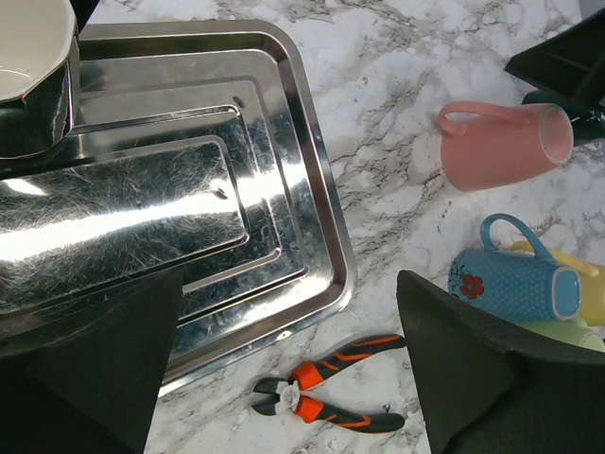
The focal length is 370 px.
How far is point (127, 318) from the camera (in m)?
0.10
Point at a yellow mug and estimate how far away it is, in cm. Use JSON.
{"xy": [591, 273], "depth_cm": 39.1}
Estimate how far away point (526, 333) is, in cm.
8.5
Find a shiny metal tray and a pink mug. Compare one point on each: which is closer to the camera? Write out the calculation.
Shiny metal tray: pixel (192, 165), depth ≈ 28.7 cm
Pink mug: pixel (507, 146), depth ≈ 35.8 cm
Compare the depths: 28.7 < 35.8
Closer: shiny metal tray
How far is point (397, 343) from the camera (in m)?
0.36
